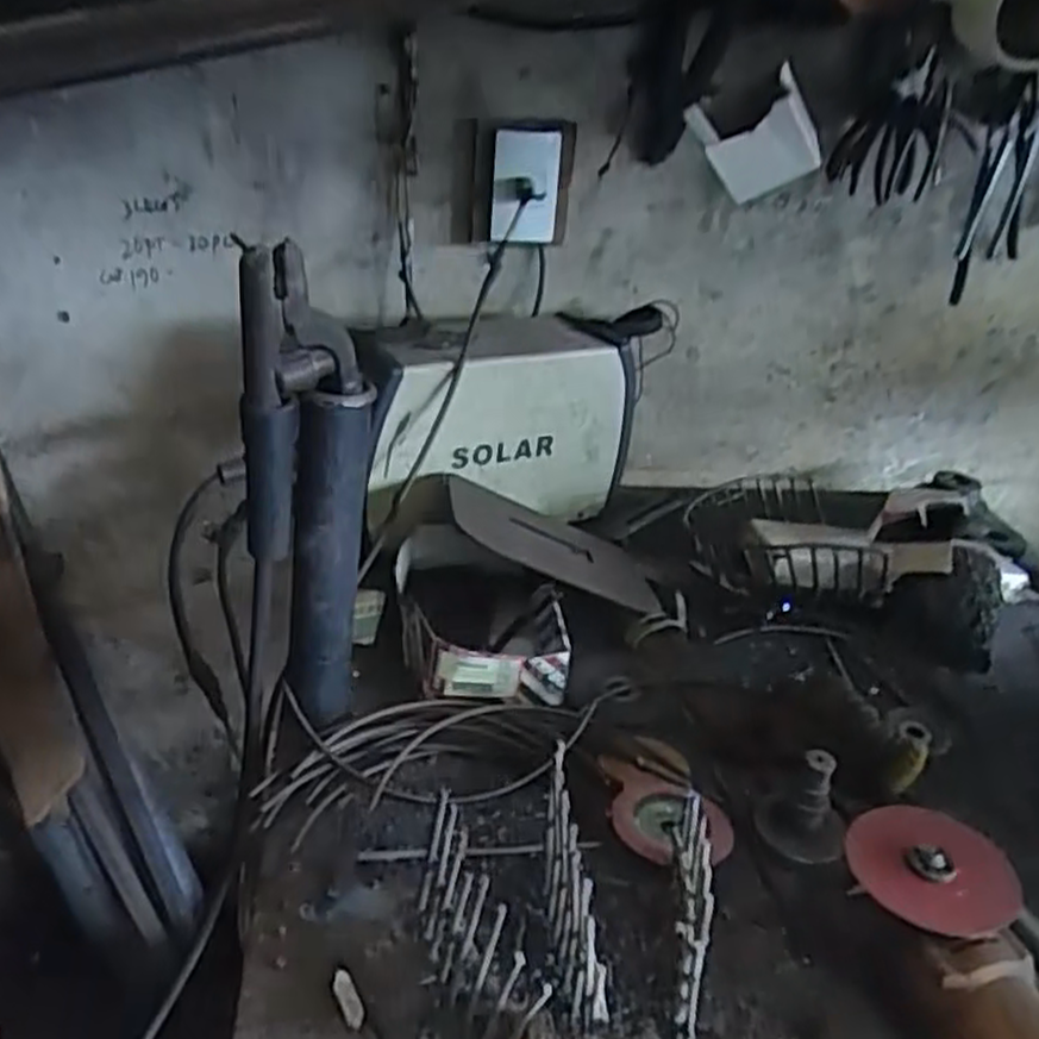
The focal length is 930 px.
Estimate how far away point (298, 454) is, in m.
0.630
